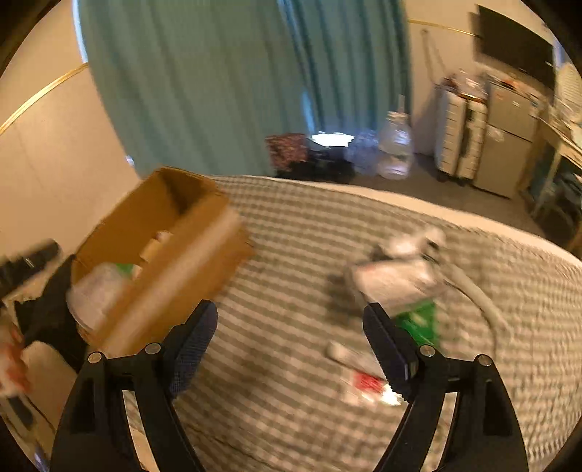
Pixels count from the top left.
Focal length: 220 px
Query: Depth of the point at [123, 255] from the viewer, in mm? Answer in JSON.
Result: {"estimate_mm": 359}
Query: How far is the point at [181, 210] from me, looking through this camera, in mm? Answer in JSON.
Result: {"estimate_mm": 437}
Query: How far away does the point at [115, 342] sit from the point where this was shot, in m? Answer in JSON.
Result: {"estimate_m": 0.190}
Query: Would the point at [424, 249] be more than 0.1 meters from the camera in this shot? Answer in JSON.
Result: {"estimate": true}
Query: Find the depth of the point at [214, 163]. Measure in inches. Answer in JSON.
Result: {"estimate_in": 41.7}
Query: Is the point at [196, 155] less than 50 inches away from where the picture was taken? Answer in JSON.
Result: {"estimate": true}
